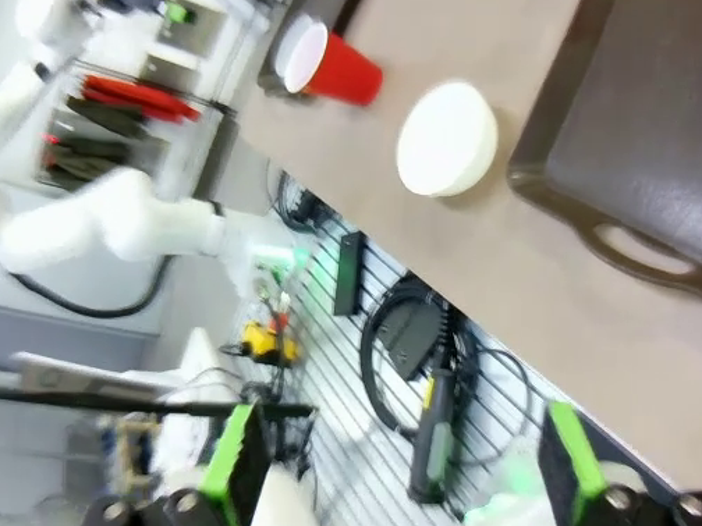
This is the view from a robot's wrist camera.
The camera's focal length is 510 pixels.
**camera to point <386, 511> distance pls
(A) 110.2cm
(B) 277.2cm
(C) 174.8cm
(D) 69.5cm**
(D)

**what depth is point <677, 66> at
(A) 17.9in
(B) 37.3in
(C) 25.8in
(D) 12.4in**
(D)

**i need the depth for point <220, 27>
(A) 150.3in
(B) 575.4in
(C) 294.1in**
(A)

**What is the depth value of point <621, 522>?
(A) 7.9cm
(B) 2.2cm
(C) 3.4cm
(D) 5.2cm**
(A)

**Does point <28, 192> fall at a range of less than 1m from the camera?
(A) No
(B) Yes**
(A)

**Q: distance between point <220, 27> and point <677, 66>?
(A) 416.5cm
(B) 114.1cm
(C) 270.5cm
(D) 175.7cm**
(A)

